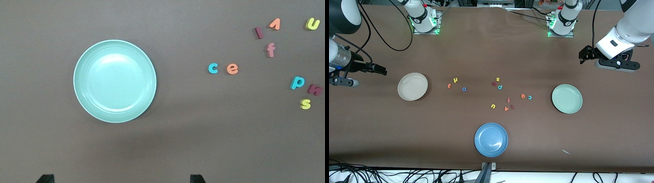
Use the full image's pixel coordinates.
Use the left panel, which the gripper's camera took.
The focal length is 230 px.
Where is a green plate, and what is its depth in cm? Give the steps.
Pixel: (114, 81)
Edge pixels: (73, 81), (156, 81)
Span in the image = 156 - 73 = 83 px
True span: about 19.8 cm
Distance from the camera = focal length * true span / span in the image = 230 * 19.8 / 83 = 54.9 cm
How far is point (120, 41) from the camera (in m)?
0.525
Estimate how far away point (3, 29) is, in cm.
55.7
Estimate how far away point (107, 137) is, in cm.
58.8
